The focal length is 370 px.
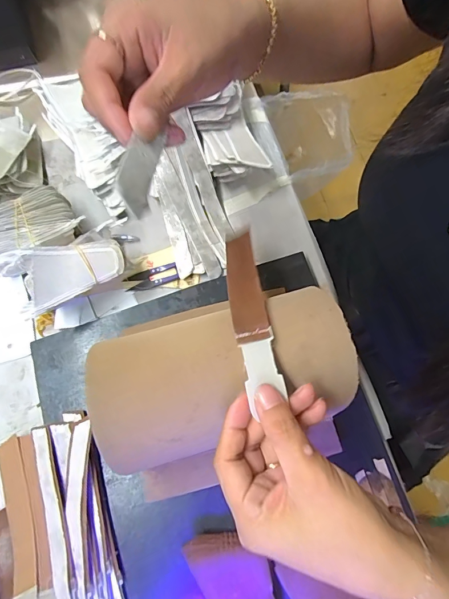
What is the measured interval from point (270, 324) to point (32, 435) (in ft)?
0.877

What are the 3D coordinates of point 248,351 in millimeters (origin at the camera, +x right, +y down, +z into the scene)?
(16, 34, 240)

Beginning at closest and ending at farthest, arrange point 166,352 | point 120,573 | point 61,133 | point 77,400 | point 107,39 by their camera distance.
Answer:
point 107,39 → point 166,352 → point 120,573 → point 77,400 → point 61,133

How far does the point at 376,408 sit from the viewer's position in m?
0.388

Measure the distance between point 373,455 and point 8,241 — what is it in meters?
0.420

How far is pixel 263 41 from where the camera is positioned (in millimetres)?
256

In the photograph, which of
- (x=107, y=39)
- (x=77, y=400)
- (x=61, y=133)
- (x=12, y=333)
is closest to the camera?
(x=107, y=39)

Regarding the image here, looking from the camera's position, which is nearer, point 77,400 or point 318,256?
point 77,400

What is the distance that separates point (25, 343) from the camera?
1.306 feet

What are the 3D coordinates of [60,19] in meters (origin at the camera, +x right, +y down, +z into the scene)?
(-0.237, -0.407, 0.539)

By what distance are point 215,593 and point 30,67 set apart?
2.165 ft

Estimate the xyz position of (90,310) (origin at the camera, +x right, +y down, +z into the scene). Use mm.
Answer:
(-146, 12, 407)

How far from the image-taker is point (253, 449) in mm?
230

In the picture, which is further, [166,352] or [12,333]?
[12,333]

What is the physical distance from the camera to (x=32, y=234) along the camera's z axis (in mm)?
380

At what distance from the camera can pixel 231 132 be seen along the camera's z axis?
441 mm

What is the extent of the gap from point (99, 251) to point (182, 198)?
0.115 meters

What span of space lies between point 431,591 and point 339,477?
0.212 ft

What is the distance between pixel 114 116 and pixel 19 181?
29.1cm

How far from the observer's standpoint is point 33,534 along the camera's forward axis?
334 mm

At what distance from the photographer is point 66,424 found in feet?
1.163

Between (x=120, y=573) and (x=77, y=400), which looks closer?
(x=120, y=573)

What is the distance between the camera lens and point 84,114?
0.422 m
